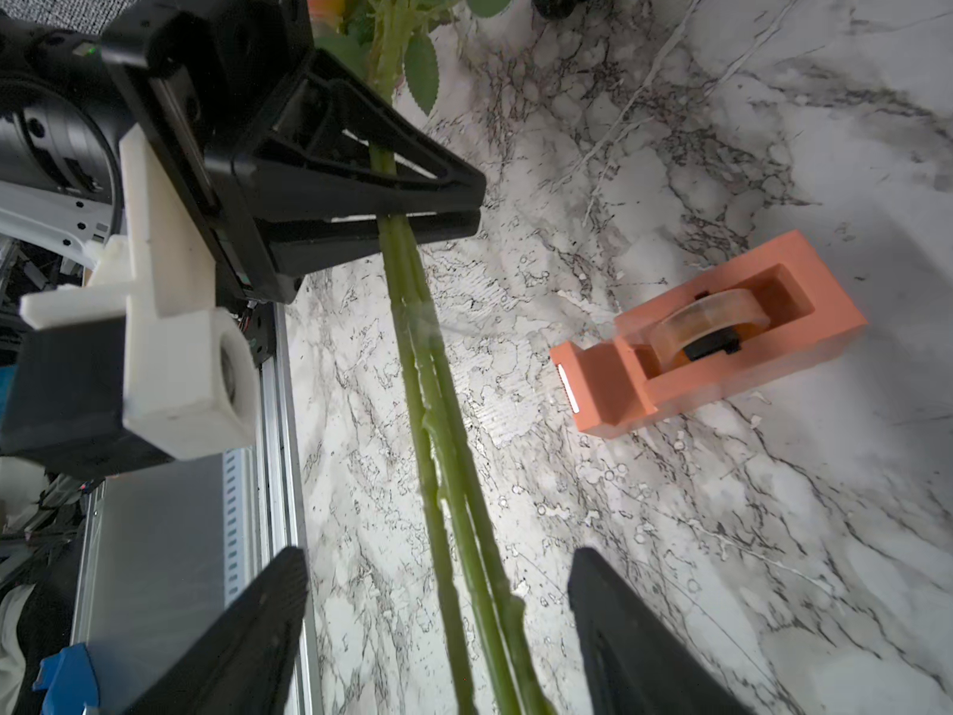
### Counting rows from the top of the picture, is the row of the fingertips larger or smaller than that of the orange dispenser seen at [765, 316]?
The row number is larger for the fingertips.

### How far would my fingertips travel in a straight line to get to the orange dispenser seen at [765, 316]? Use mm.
It's 164 millimetres.

